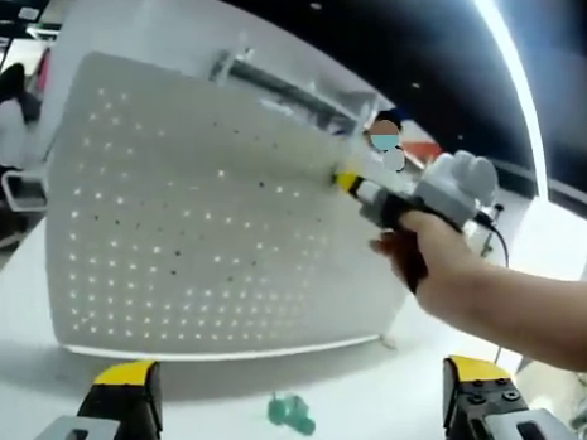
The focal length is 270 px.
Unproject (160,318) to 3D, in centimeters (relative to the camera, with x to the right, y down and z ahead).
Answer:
(-17.7, 12.8, 30.8)

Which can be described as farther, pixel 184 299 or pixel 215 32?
pixel 215 32

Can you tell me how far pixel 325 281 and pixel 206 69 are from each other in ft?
8.667

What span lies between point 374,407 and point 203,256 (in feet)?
1.235

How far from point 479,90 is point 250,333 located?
11.687ft

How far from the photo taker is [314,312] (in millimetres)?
451

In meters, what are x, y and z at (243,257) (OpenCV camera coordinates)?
(-0.065, 0.048, 0.340)

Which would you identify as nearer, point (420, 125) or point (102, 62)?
point (102, 62)

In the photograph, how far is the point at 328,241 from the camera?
406mm

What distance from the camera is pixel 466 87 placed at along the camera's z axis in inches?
98.79

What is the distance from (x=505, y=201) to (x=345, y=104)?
400.2 centimetres

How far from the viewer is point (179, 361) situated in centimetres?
34.1

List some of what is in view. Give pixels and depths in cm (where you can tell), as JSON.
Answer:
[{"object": "seated person", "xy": [8, 125]}, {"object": "green hook", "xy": [292, 412], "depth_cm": 31.3}, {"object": "white perforated mounting plate", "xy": [195, 220], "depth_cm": 29.2}]

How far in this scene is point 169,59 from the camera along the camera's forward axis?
2.081m

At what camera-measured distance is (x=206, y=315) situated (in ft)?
1.123

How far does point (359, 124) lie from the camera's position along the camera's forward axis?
2702 mm

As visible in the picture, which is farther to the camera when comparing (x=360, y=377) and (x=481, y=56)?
(x=481, y=56)

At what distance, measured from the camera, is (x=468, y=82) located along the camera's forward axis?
239.4 centimetres
